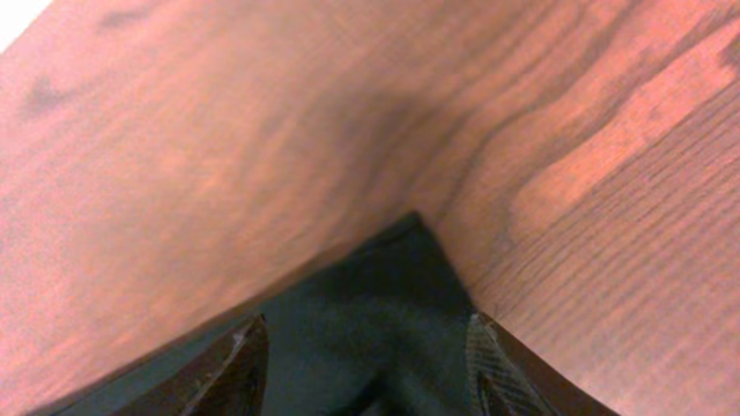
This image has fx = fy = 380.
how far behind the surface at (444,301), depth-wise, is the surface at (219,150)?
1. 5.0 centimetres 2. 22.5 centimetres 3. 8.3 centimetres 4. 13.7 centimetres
1. 5.0 centimetres
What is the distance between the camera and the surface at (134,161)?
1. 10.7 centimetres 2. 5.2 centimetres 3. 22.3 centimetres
3. 22.3 centimetres
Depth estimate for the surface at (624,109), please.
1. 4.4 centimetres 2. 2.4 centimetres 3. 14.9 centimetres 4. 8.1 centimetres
3. 14.9 centimetres
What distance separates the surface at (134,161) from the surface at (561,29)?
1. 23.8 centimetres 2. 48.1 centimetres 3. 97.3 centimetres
1. 23.8 centimetres
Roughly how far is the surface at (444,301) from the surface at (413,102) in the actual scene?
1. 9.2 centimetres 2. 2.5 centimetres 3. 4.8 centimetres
1. 9.2 centimetres
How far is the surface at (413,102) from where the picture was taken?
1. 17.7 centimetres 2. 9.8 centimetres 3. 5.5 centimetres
1. 17.7 centimetres
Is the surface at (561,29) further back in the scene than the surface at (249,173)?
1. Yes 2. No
2. No
